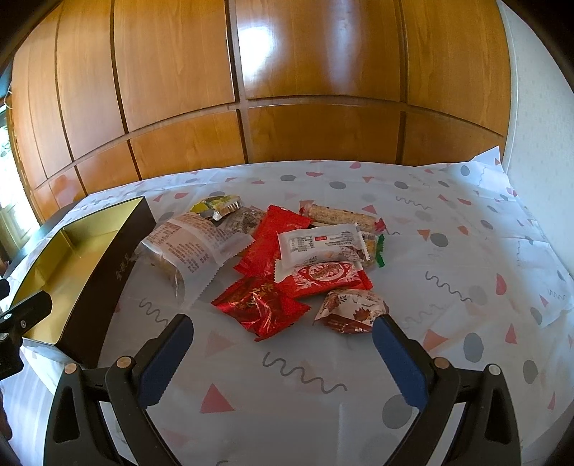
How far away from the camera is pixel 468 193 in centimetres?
36.4

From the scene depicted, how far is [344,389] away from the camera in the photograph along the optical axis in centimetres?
13.6

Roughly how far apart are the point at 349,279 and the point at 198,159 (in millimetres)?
521

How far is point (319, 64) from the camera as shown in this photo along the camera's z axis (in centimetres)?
34.8

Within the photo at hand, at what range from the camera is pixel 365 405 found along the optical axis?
0.123 metres

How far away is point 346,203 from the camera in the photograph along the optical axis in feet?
1.113

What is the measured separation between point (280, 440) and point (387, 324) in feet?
0.355

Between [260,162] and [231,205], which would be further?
[260,162]

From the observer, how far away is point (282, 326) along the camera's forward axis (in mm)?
161

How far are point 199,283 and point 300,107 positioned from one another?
0.441 m

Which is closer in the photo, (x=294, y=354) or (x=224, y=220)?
(x=294, y=354)

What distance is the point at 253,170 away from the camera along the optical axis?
471 millimetres

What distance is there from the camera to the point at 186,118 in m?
0.459

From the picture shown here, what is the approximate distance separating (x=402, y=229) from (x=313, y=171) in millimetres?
236

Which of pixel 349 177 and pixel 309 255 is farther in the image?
pixel 349 177

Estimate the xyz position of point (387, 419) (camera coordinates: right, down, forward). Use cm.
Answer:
(7.5, 12.2, 11.1)

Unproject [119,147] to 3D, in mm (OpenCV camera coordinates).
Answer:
(-526, -333, 510)

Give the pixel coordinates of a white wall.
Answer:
(535,151)
